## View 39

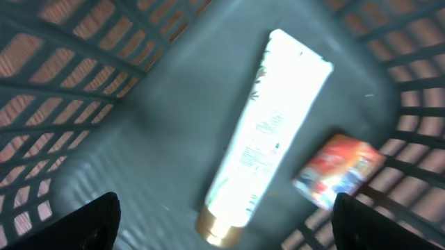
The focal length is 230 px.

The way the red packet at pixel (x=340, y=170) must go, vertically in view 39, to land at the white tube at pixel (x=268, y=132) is up.
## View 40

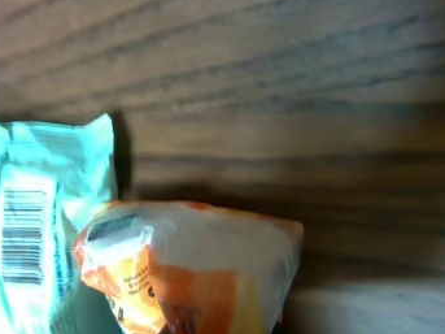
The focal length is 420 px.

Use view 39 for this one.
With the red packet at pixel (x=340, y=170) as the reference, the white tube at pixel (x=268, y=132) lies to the left in the picture.
